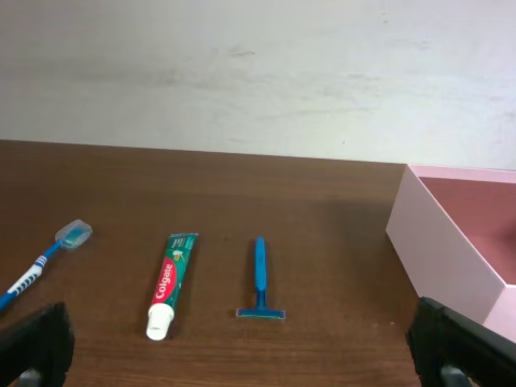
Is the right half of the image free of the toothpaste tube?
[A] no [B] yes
B
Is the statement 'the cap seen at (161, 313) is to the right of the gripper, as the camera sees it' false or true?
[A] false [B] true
A
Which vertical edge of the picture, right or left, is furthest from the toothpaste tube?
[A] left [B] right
B
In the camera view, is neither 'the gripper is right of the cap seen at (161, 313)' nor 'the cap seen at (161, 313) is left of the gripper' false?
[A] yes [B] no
A
